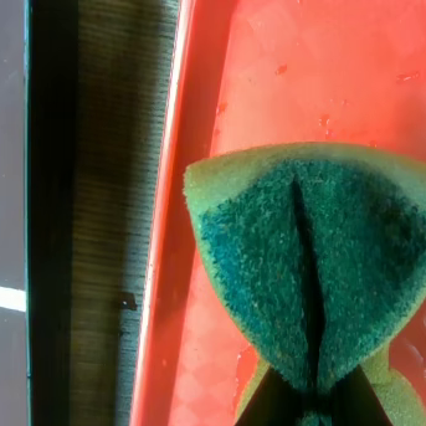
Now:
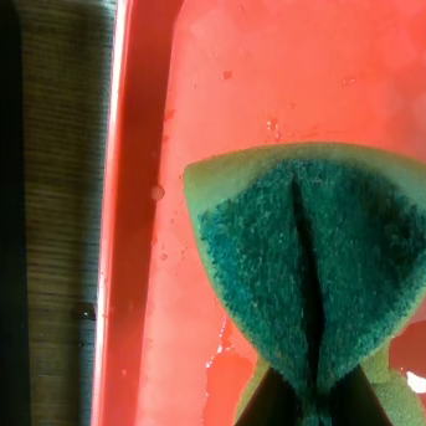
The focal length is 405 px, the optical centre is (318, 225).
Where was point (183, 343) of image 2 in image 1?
[222, 335]
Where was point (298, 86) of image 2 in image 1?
[352, 82]
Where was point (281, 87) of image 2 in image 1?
[334, 83]
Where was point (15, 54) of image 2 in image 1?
[71, 42]
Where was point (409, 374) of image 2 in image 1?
out of view
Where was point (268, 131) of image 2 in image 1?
[319, 127]
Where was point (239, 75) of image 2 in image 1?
[293, 69]
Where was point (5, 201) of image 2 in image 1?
[54, 190]
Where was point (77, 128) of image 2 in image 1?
[128, 118]
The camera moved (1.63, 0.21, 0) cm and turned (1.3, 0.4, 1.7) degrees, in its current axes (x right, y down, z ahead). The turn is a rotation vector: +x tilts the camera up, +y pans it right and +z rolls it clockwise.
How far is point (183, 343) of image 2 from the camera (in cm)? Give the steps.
Match in image 1: (222, 335)
Lens distortion: small
With the camera's turn undone = (222, 335) rotated by (-1.3, -0.4, -1.7) degrees = (222, 348)
Parallax in x = 222 - 183 = 39 px
Pixels from centre = 222 - 318 = -96 px
Depth = (focal length * move right - pixels from centre * move ahead) / parallax = (405 * 1.63 - (-96) * 0) / 39 = (660.15 - 0) / 39 = 660.15 / 39 = 16.9 cm
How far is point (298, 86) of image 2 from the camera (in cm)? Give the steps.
Match in image 1: (352, 82)
Lens distortion: small
With the camera's turn undone = (352, 82) rotated by (-1.3, -0.4, -1.7) degrees = (345, 91)
Parallax in x = 345 - 298 = 47 px
Pixels from centre = 345 - 318 = 27 px
Depth = (focal length * move right - pixels from centre * move ahead) / parallax = (405 * 1.63 - 27 * 0) / 47 = (660.15 - 0) / 47 = 660.15 / 47 = 14.0 cm
